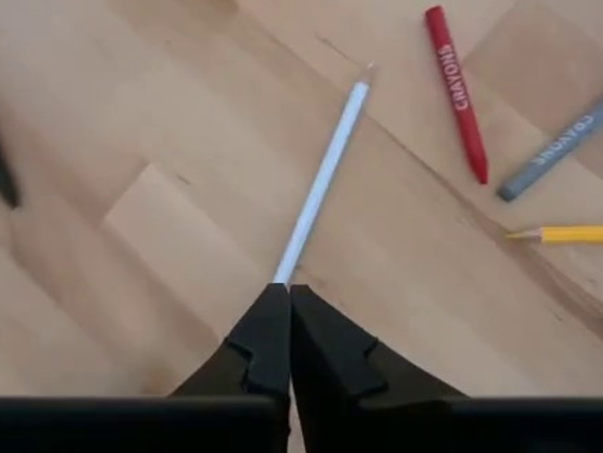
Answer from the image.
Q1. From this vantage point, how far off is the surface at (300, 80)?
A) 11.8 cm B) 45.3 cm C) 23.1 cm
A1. C

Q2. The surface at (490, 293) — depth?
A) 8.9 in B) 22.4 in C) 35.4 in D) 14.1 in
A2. A

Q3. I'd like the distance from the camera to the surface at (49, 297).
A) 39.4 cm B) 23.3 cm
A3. B

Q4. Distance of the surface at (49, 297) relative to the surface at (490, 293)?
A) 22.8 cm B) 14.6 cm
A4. A

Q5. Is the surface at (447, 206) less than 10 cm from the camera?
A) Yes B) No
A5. B

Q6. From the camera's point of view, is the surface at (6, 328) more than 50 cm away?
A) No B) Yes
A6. A

